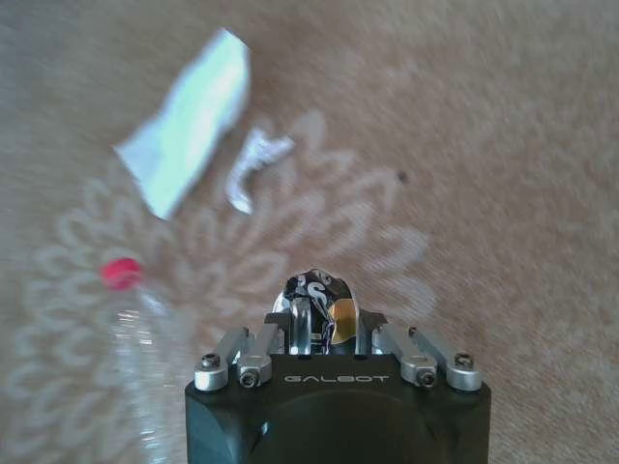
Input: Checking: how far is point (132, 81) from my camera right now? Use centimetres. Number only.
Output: 45.5
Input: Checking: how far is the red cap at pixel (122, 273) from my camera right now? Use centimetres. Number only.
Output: 33.3
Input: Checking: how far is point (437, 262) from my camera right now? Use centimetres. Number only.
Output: 29.2
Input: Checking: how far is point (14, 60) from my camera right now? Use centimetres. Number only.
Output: 54.6
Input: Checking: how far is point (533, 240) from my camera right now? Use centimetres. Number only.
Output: 27.5
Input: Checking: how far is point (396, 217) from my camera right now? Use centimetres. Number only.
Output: 31.1
